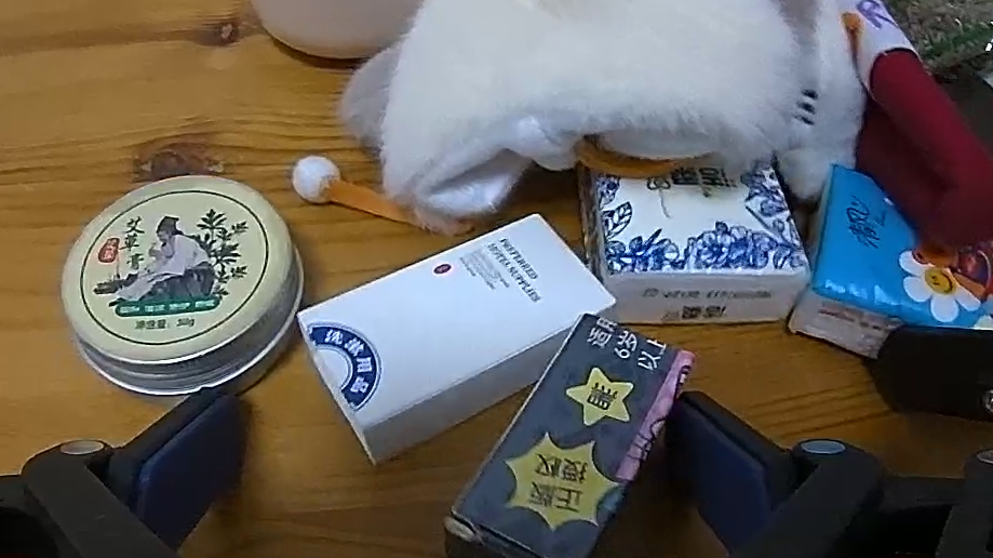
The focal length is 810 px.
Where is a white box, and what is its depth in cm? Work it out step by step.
Location: (418, 349)
Edges: (329, 391), (586, 269)
Apparent size = sqrt((586 - 329)^2 + (391 - 269)^2) = 284 px
Physical size ≈ 6.0 cm
Distance = focal length * physical size / apparent size = 810 * 6.0 / 284 = 17.1 cm
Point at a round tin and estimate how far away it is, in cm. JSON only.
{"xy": [185, 276], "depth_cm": 16.3}
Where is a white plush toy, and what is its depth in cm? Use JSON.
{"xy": [617, 27], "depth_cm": 15.5}
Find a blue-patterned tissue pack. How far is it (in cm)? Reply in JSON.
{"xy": [875, 276], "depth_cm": 16.4}
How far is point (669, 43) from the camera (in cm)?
15.0
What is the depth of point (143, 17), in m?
0.271
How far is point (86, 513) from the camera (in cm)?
8.0
